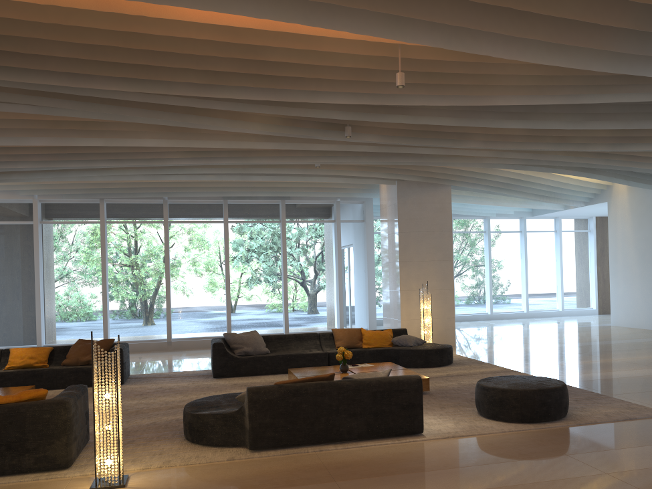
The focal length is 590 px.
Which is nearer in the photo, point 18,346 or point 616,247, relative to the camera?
point 18,346

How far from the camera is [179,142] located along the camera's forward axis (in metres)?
8.71

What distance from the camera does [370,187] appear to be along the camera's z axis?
46.6 feet

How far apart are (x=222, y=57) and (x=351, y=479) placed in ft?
13.9

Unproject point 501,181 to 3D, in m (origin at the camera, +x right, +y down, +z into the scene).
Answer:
(4.05, -1.45, 13.61)

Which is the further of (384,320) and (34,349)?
(384,320)

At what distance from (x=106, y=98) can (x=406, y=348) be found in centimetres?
591

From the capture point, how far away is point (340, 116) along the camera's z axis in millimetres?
7391

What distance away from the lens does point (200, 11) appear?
5598 millimetres

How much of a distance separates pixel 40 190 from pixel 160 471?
33.8 feet

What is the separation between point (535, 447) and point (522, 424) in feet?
2.55

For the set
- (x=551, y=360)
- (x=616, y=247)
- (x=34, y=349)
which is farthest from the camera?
(x=616, y=247)

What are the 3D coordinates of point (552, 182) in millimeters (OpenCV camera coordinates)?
(5773, -1583, 14990)

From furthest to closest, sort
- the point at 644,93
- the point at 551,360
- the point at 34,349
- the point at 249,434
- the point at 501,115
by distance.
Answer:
the point at 551,360 > the point at 34,349 > the point at 501,115 > the point at 644,93 > the point at 249,434

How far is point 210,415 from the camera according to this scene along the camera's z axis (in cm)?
545

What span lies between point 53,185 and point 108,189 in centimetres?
113

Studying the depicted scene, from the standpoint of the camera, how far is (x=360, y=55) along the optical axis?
6341 mm

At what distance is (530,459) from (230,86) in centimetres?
472

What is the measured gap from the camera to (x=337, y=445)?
5.33 m

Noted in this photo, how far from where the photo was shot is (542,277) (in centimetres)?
2051

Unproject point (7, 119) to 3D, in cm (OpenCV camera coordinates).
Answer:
(-422, -165, 814)

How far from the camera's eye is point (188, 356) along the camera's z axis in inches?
490

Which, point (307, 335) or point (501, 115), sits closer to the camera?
point (501, 115)
